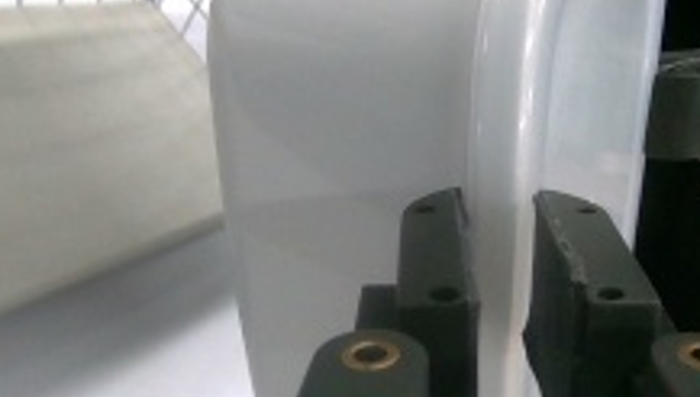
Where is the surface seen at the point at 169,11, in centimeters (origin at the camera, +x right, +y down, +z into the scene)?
(-11.5, -12.1, 49.4)

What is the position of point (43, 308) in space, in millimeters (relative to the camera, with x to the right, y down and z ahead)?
(-134, 50, 330)

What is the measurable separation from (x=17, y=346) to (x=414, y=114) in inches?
9.53

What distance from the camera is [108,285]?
1.163ft

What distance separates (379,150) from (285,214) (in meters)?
0.03

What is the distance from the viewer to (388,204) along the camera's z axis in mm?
156

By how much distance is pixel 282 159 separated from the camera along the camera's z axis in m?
0.17

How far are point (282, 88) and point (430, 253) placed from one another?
8.1cm

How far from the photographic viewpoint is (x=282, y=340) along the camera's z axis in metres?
0.18

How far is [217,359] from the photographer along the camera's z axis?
1.179 feet

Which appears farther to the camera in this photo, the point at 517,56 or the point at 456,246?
the point at 517,56

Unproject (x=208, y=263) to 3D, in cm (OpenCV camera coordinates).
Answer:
(-7.6, 3.6, 39.5)

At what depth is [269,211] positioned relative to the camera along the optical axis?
0.18m

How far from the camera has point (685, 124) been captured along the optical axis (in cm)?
18.8

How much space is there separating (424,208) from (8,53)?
34.0cm

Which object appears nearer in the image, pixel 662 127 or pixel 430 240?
pixel 430 240

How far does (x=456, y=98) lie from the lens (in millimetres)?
134

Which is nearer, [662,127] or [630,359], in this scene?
[630,359]

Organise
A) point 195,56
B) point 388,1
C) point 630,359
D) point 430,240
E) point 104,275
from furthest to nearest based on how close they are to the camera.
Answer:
point 195,56, point 104,275, point 388,1, point 430,240, point 630,359

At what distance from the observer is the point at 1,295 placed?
309 mm

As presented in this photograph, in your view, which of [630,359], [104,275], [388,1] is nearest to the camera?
[630,359]

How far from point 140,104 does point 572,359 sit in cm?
37.5

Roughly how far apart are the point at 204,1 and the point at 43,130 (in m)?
0.19
